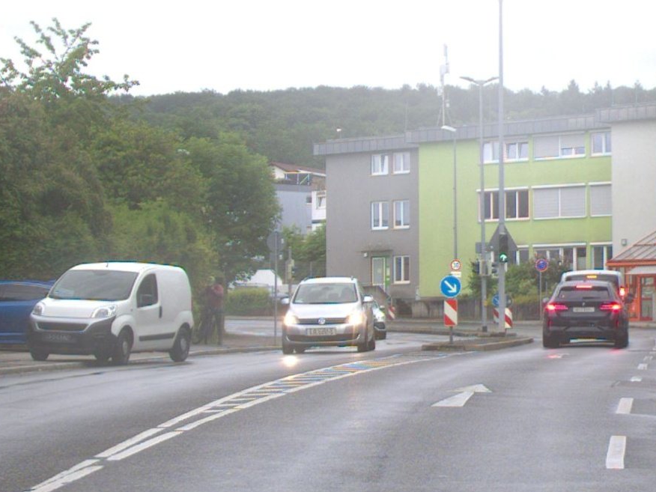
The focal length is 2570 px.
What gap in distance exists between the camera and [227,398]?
23976 mm

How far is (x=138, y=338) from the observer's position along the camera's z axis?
42808 millimetres

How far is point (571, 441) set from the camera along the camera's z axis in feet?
62.1

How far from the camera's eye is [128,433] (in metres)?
19.6

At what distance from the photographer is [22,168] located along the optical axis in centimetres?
5216

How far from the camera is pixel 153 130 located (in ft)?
247

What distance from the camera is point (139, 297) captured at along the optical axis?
4326cm

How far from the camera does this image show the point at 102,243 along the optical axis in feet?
175

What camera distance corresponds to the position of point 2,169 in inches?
2046
